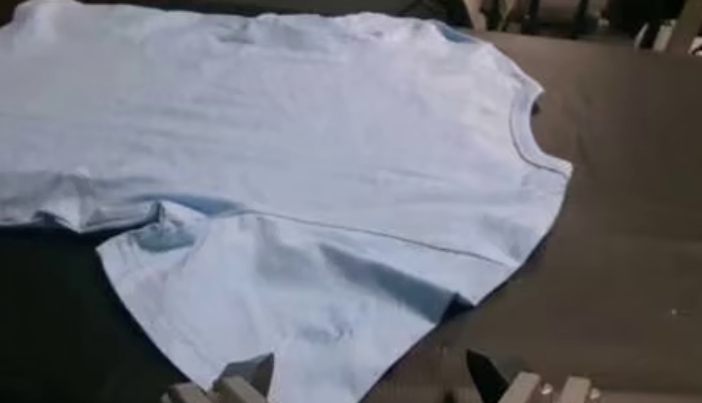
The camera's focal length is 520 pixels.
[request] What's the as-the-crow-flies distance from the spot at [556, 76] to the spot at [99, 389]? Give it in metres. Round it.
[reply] about 0.49 m
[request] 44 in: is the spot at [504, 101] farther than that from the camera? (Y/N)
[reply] N
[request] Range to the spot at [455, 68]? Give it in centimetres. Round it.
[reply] about 53 cm
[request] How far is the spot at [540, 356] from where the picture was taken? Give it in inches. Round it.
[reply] about 10 in
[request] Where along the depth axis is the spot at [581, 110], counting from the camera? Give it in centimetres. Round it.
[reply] about 47 cm
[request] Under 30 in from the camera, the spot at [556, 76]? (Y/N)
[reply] Y
